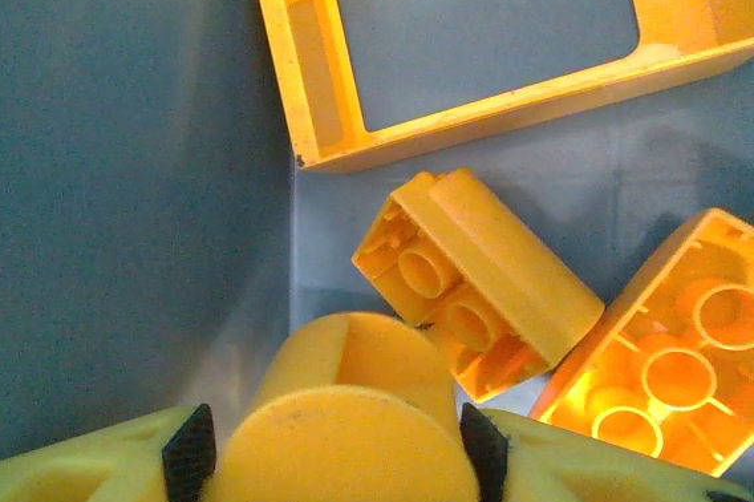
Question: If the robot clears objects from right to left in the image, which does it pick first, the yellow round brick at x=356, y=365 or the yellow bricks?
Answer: The yellow bricks.

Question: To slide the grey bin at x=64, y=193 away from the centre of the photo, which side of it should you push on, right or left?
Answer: Right.

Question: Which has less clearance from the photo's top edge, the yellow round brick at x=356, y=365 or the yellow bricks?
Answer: The yellow bricks.

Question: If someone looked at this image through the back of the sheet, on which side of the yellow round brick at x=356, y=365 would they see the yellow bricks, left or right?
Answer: Left.

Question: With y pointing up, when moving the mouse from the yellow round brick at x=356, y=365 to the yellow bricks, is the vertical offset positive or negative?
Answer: Positive.

